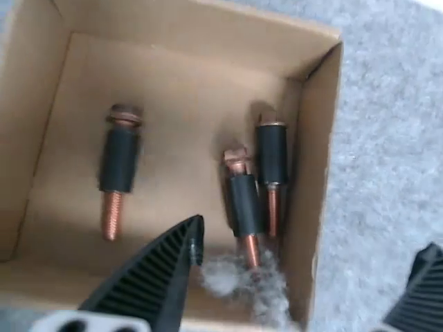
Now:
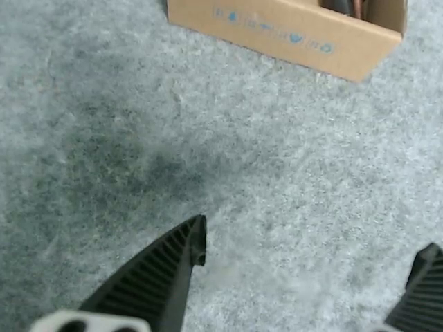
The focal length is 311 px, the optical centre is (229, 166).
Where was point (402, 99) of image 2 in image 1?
[333, 318]
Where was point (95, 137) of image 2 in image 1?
out of view
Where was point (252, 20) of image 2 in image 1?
hidden
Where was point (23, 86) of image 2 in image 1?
out of view
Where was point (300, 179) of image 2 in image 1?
out of view
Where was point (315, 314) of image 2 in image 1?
out of view
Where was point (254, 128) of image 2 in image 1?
out of view
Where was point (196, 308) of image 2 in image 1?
out of view
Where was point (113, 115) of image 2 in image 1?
out of view
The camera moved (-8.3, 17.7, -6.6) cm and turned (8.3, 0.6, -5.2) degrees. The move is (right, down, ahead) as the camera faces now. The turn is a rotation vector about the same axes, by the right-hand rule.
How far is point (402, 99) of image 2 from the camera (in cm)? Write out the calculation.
Match in image 1: (333, 318)
Lens distortion: small
Without the rotation = (333, 318) rotated by (-8.3, -0.6, 5.2) degrees = (321, 388)
Disparity in y = 388 - 99 = 289 px
Pixels from centre = 388 - 166 = 222 px
Depth = (focal length × move down - pixels from centre × move ahead) / disparity = (311 × 17.7 - 222 × (-6.6)) / 289 = (5504.7 - (-1465.2)) / 289 = 6969.9 / 289 = 24.1 cm
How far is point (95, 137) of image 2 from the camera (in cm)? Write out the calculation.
Match in image 1: out of view, so can't triangulate
Estimated depth ≈ 19.7 cm
